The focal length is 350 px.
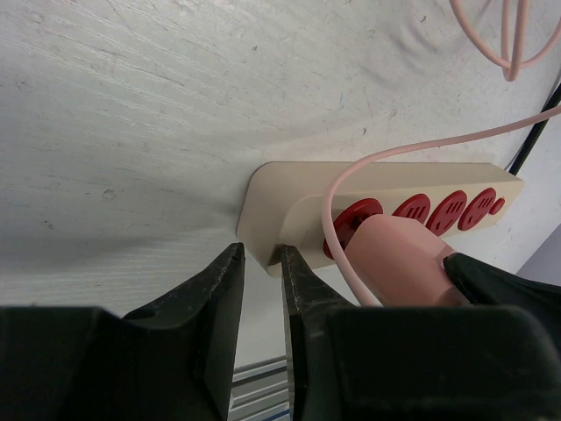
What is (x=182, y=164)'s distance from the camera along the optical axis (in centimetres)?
13.2

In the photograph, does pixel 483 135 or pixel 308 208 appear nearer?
pixel 308 208

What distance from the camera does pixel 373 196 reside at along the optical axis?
0.540 feet

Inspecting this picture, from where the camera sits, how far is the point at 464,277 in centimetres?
11.1

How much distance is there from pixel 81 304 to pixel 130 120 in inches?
3.27

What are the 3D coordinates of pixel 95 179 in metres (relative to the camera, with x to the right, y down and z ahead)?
(-0.061, -0.012, 0.117)

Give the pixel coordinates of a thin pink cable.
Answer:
(412, 145)

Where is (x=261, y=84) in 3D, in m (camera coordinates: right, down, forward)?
(-0.005, -0.049, 0.131)

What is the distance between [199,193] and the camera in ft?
0.473

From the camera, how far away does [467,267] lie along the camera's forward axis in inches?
4.44

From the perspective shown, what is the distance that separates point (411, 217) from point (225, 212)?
10.7cm

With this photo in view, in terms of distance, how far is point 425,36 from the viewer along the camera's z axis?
0.163m

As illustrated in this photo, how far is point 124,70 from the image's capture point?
0.103m

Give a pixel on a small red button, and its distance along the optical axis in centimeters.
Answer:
(497,206), 26.9 centimeters

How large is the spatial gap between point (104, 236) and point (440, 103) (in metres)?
0.193

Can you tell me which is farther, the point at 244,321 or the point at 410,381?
the point at 244,321

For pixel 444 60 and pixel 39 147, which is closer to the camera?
pixel 39 147

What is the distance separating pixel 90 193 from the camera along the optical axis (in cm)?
11.9

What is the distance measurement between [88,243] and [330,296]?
0.094 meters
